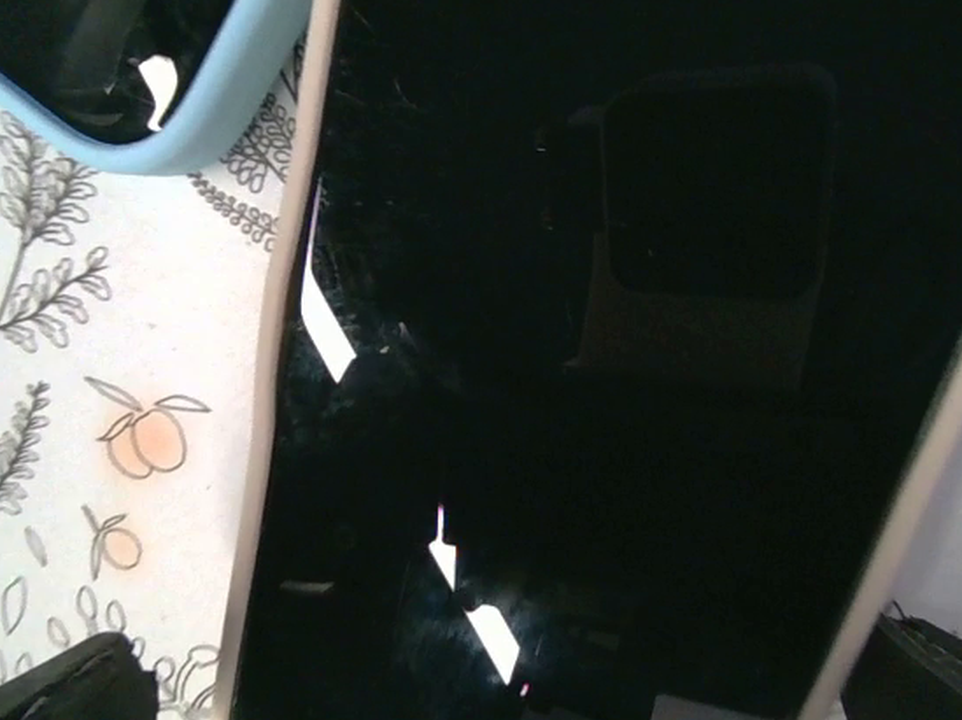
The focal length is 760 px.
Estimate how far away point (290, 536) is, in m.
0.107
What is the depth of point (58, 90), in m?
0.087
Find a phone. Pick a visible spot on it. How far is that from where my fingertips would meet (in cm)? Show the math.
Where the fingertips would meet: at (512, 670), depth ≈ 9.5 cm
Phone: at (661, 190), depth ≈ 8.5 cm
Forward = object depth - fingertip depth = 8.5 - 9.5 = -1.0 cm
Right of the fingertips ≈ 1.7 cm
Down from the fingertips ≈ -5.8 cm
Straight-line distance = sqrt(forward^2 + right^2 + down^2) = sqrt((-1.0)^2 + 1.7^2 + (-5.8)^2) = 6.1 cm
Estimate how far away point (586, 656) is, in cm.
10.3
